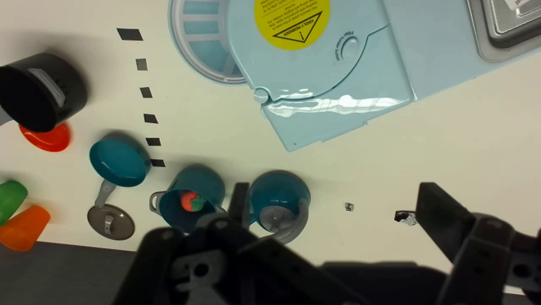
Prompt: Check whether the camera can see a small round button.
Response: yes

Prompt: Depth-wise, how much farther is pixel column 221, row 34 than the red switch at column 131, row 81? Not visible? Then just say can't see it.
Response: can't see it

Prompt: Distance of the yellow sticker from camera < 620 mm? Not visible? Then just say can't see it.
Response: yes

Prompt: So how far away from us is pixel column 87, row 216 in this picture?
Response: 724 mm

